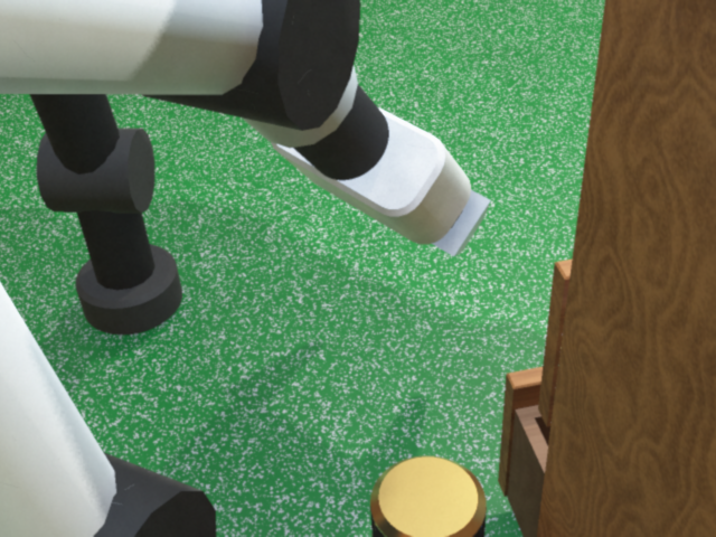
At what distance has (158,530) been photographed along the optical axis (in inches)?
13.58

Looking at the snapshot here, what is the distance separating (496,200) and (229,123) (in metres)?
0.291

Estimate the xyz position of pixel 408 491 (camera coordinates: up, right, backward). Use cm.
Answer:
(-10.2, 2.3, -43.1)

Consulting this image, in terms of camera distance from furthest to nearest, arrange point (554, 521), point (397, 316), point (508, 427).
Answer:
point (397, 316), point (508, 427), point (554, 521)

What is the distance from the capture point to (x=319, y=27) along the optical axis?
0.423 metres

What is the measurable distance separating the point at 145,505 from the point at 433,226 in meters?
0.278

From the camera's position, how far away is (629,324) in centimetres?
28.5

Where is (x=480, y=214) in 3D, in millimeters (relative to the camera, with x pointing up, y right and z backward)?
(34, 76, -587)

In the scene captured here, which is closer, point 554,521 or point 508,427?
point 554,521

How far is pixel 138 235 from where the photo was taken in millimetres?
685

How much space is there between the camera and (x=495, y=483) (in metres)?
0.594

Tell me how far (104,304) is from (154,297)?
0.121ft

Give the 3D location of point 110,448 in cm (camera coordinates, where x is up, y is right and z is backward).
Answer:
(-12.1, -16.7, -63.1)

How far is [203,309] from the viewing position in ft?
2.408

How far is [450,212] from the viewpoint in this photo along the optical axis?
1.873ft

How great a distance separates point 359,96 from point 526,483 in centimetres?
23.2

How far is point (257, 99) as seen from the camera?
1.361ft

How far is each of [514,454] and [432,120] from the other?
47.1 centimetres

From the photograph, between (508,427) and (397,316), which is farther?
(397,316)

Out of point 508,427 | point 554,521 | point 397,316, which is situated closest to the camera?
point 554,521

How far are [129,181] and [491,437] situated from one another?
29.6 cm

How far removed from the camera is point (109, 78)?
0.314 m
